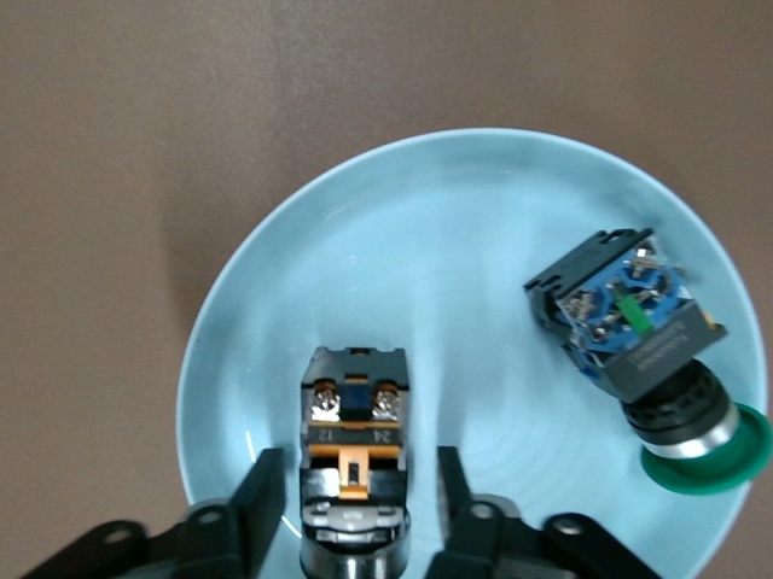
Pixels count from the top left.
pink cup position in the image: not in frame
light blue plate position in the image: (459, 229)
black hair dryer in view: no
